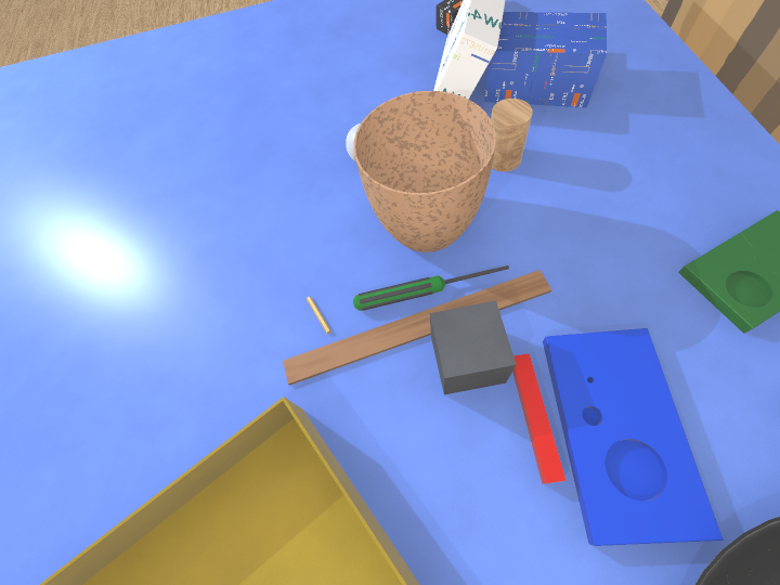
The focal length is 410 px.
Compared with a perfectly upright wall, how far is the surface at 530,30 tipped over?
About 90 degrees
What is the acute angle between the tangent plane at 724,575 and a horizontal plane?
About 28 degrees
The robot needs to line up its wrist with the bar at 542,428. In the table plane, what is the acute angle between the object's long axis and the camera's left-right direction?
About 83 degrees
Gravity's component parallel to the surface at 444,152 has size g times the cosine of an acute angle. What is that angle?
About 11 degrees
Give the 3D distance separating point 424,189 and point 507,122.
About 80 mm
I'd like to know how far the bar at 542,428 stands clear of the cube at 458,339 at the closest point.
About 6 mm
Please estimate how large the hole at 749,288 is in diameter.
About 27 mm
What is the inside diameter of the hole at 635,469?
About 32 mm
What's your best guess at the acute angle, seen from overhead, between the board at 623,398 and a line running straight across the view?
About 87 degrees
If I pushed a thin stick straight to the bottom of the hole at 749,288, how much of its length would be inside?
About 4 mm
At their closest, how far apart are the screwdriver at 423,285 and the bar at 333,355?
About 8 mm
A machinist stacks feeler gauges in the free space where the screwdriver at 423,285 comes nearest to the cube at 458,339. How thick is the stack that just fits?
About 29 mm
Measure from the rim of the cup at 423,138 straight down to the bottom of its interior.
About 82 mm
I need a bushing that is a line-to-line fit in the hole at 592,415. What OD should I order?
About 11 mm
